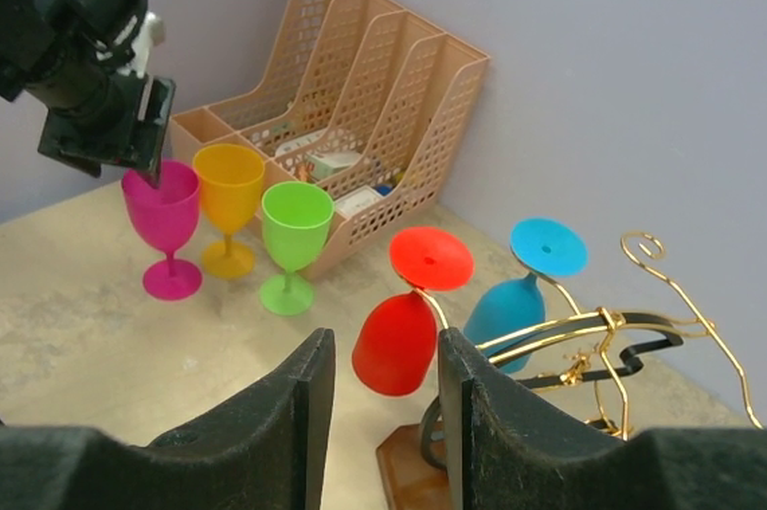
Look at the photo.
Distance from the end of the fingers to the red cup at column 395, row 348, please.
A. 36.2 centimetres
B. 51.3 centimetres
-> A
